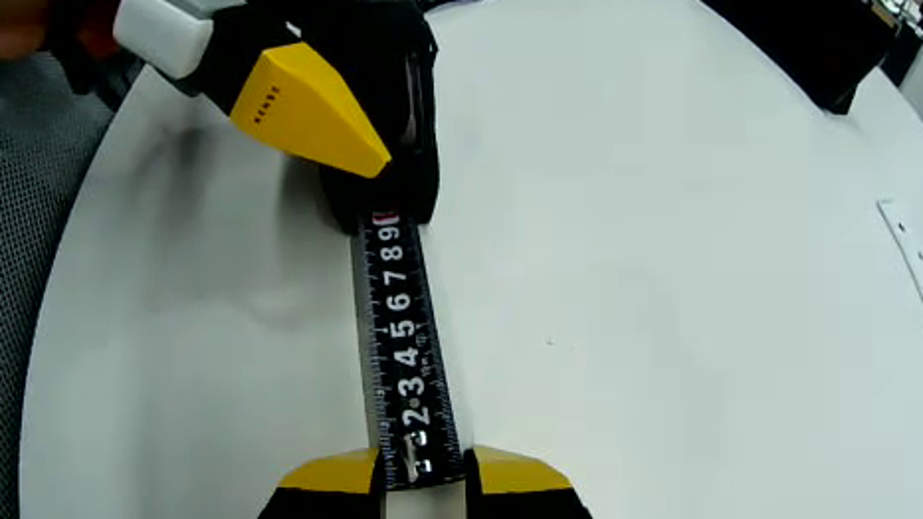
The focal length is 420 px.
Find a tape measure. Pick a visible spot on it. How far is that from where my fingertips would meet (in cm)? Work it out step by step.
Where the fingertips would meet: pixel (425, 445), depth ≈ 12.5 cm
Tape measure: pixel (403, 365), depth ≈ 12.4 cm
Ahead = object depth − fingertip depth = 12.4 − 12.5 = -0.1 cm
Right of the fingertips ≈ -0.7 cm
Down from the fingertips ≈ -2.8 cm
Distance = √(ahead² + right² + down²) = √((-0.1)² + (-0.7)² + (-2.8)²) = 2.9 cm
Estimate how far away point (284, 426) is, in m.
0.130
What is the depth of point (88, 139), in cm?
22.4
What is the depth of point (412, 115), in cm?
13.5
